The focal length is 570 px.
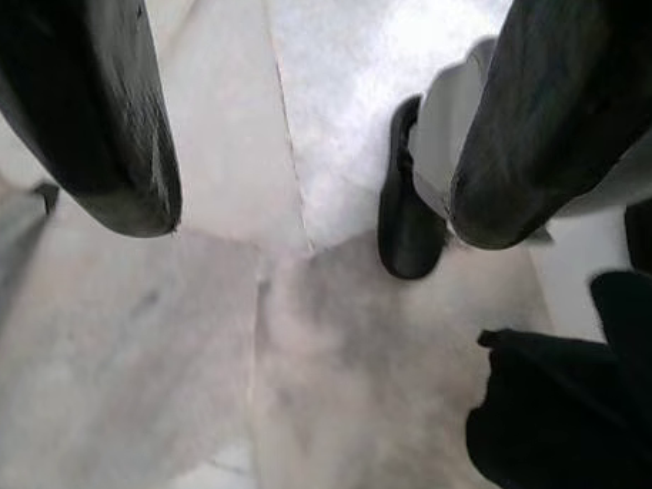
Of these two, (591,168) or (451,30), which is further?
(451,30)

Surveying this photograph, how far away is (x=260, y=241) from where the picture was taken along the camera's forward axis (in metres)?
0.60

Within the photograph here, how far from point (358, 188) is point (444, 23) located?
0.20m

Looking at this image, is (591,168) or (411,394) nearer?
(591,168)

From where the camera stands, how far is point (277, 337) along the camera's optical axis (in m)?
0.60

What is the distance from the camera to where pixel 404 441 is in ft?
2.00

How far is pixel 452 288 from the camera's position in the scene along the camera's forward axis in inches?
24.03

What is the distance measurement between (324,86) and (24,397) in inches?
18.37

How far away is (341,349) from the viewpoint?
0.61 m

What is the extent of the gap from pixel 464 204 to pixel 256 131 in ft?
1.73

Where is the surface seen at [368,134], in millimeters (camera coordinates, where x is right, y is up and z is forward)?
(44, 114, 612)

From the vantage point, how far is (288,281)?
60.5 cm

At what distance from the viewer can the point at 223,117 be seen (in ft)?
1.99

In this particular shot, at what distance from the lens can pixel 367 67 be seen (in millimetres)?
616

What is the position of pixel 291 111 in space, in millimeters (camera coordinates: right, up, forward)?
(-37, 139, 610)

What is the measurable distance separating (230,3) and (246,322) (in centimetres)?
34.0

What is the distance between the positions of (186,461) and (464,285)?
0.36m

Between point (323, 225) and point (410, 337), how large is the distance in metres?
0.15

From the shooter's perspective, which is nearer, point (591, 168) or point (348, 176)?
point (591, 168)

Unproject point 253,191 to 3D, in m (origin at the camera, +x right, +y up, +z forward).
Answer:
(-0.078, 0.055, 0.606)

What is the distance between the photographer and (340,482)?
61.1 centimetres
